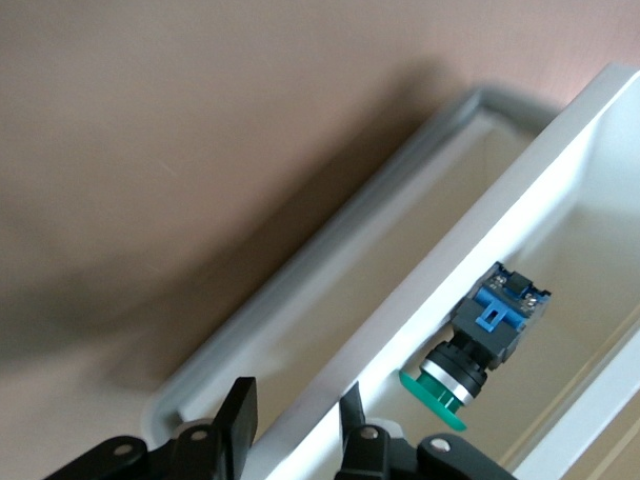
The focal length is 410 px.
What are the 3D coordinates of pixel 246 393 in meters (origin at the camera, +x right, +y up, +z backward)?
(-0.027, -0.056, -0.147)

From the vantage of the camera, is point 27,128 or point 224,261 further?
point 224,261

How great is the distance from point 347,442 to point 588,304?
188 mm

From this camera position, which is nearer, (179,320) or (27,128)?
(27,128)

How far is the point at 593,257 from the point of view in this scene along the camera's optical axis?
21.9 centimetres

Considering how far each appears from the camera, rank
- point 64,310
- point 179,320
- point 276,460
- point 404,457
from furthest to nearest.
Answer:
point 179,320 > point 64,310 > point 276,460 > point 404,457

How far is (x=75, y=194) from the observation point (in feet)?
0.47

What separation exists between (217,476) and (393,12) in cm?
19.0

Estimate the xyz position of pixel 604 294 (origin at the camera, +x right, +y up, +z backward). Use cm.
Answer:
(15.8, -3.0, -22.3)

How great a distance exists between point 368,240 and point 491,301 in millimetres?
75

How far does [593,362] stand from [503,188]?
0.459ft

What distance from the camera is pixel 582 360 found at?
0.754 feet

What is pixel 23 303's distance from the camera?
15.5 centimetres

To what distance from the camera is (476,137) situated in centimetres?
23.7

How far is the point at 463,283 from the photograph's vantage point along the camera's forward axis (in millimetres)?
171

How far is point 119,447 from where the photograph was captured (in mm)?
107

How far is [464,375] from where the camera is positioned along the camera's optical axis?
0.561 ft

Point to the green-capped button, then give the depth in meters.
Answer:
(471, 342), 0.176 meters
